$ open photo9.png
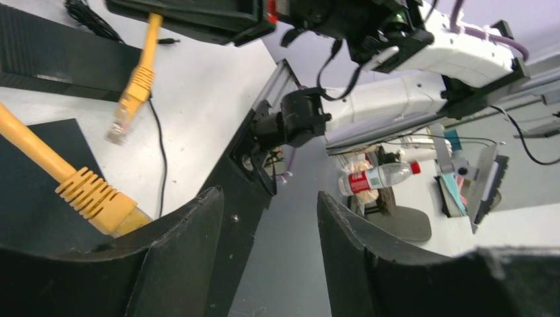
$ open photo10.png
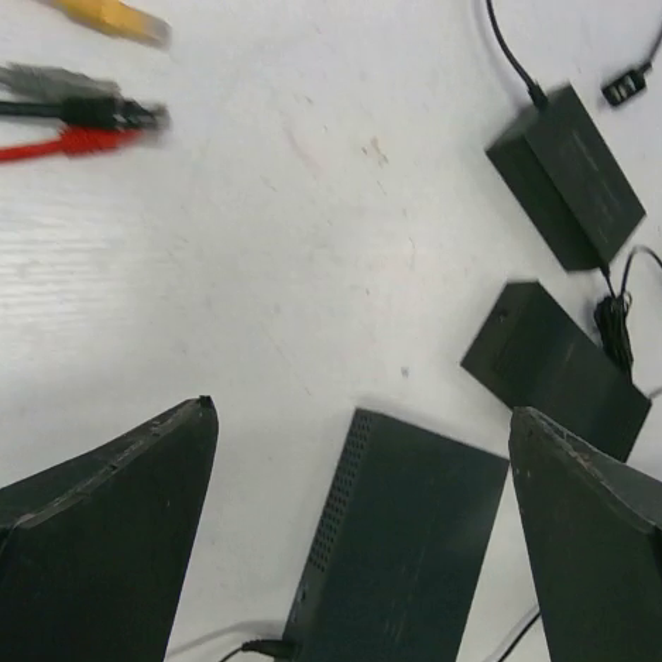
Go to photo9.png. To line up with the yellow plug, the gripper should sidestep left.
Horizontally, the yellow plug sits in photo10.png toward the left.
